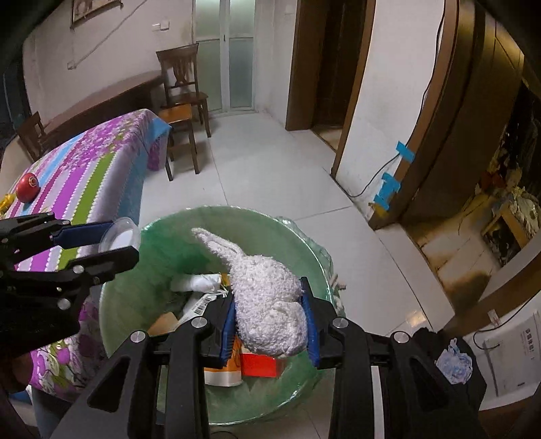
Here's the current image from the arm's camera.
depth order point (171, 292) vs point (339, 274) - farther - Point (339, 274)
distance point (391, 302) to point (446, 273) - 58.0 cm
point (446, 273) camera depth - 101.9 cm
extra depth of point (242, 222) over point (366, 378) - 21.7 cm
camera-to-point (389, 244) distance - 114.3 cm
